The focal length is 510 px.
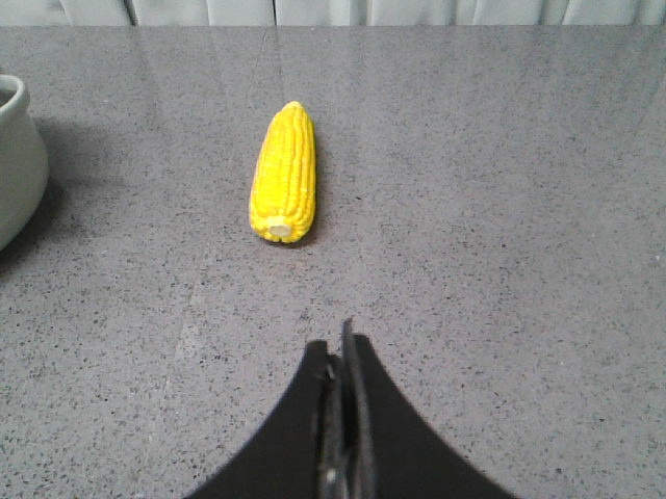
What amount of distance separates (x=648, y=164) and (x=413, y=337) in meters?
0.301

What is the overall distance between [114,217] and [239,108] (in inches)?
7.62

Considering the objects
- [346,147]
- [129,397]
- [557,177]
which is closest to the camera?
[129,397]

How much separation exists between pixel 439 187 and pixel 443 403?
8.17 inches

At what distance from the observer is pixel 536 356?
13.22 inches

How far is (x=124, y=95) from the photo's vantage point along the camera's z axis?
581 millimetres

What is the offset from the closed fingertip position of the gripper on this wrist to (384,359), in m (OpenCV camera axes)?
(0.033, 0.048, 0.219)

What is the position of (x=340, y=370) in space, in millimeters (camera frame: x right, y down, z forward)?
(2, 25, 98)

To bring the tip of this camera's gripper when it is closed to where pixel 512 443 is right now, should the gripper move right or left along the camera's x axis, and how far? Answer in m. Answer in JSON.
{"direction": "right", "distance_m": 0.102}

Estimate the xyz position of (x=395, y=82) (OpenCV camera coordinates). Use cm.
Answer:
(7.7, -17.9, 59.3)

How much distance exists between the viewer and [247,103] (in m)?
0.567

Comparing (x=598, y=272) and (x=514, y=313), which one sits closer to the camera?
(x=514, y=313)

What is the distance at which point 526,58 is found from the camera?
2.064 ft

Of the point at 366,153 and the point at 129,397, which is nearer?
the point at 129,397

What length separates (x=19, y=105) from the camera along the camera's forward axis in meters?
0.338

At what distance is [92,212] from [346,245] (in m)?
0.221

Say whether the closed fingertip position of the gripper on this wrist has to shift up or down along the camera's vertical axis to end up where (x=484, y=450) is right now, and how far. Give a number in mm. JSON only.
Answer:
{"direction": "down", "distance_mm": 89}

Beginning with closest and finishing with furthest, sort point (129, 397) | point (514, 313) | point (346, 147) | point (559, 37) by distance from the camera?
1. point (129, 397)
2. point (514, 313)
3. point (346, 147)
4. point (559, 37)

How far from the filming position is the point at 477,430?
0.302 meters

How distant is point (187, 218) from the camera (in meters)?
0.435

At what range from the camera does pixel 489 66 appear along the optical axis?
0.618 meters

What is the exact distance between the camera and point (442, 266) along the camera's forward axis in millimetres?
392

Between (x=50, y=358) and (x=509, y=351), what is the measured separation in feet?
0.993

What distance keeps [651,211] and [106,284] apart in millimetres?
441

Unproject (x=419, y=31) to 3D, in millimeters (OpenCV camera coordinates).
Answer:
(121, -276, 690)

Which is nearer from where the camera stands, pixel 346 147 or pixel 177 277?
pixel 177 277

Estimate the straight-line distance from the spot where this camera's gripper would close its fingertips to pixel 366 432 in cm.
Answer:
4.0
